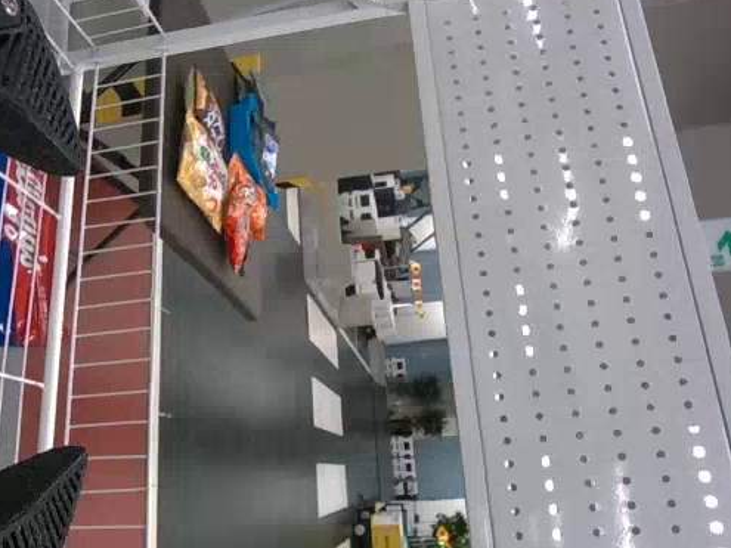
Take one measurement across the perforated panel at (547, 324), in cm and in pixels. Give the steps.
Physical span ≈ 18.8 cm
Edges: (451, 336), (719, 305)
Apparent span = sqrt((719 - 451)^2 + (336 - 305)^2) = 270 px
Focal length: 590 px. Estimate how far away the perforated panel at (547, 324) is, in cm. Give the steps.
Depth = focal length * physical span / apparent span = 590 * 18.8 / 270 = 41.1 cm
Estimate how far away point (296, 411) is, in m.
5.139
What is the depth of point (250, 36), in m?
0.565
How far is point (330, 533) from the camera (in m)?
5.657
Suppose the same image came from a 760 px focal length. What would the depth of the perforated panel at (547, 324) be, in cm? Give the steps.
Depth = focal length * physical span / apparent span = 760 * 18.8 / 270 = 52.9 cm
